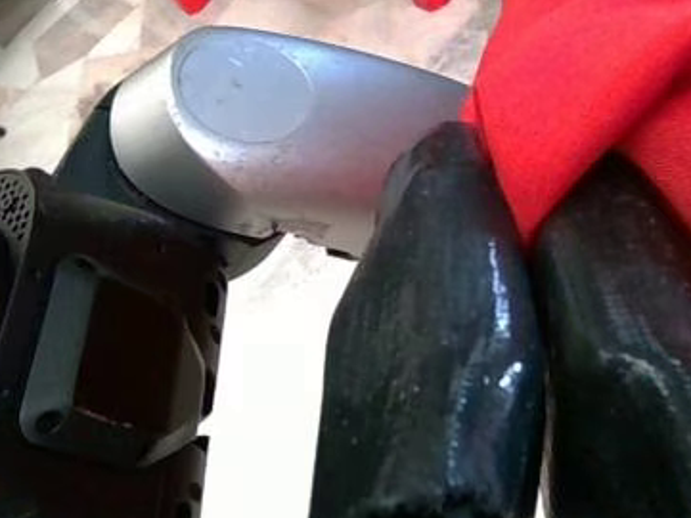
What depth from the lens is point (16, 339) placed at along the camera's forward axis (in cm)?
17.8

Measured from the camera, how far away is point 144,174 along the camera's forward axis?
28.2cm

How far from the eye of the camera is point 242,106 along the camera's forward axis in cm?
28.0

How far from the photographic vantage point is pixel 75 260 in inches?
7.75

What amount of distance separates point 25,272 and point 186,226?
0.100 metres

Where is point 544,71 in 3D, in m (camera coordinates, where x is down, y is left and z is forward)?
(-0.017, -0.018, 0.068)

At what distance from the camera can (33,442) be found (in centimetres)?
17.1

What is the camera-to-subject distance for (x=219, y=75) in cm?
28.2

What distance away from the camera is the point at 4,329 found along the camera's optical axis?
0.177 meters

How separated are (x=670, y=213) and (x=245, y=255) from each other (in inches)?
10.03

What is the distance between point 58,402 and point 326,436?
12.3 cm

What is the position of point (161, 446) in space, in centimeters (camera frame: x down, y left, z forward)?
(4.4, 4.3, 19.3)

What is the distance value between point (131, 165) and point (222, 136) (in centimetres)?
3.6

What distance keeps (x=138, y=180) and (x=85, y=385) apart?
4.74 inches

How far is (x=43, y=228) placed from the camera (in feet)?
0.640

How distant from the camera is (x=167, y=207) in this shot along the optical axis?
0.284 m

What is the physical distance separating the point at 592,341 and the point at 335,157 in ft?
0.773

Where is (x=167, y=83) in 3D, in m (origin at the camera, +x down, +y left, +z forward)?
(-0.062, 0.062, 0.276)
